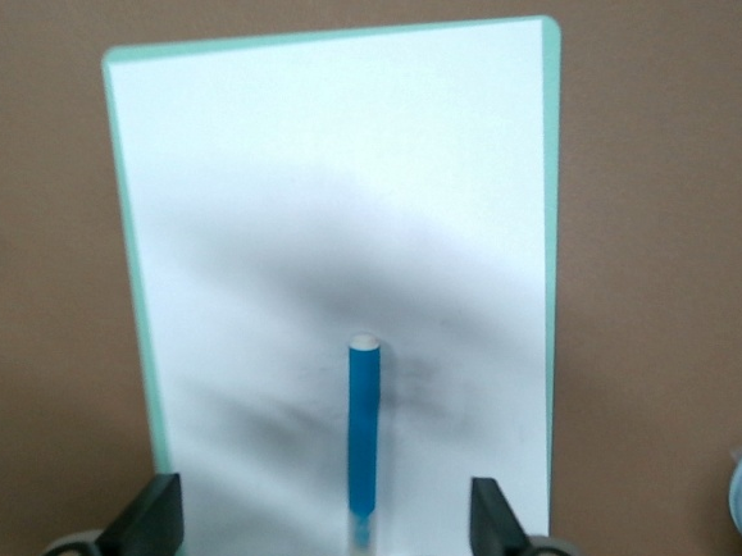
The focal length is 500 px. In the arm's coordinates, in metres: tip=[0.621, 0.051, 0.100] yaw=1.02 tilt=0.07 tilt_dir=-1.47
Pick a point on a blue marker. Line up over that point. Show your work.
Blue marker: pixel (364, 346)
Spot straight below the gripper: (351, 395)
Error right in the picture ≈ 0.008 m
Error up in the picture ≈ 0.026 m
Picture right, in the arm's axes = (cos(yaw), sin(yaw)) = (cos(1.02), sin(1.02)) = (0.523, 0.852)
Picture up, in the arm's axes = (-sin(yaw), cos(yaw)) = (-0.852, 0.523)
Move = error right × picture right + error up × picture up = 0.008 × (0.523, 0.852) + 0.026 × (-0.852, 0.523) = (-0.018, 0.020) m
Goal = tip + move = (0.621, 0.051) + (-0.018, 0.020) = (0.603, 0.071) m
Distance to move = √((-0.018)² + 0.020²) = 0.027 m
Lined up to begin with (within 0.02 m)? 0.027 ≥ 0.02, so no
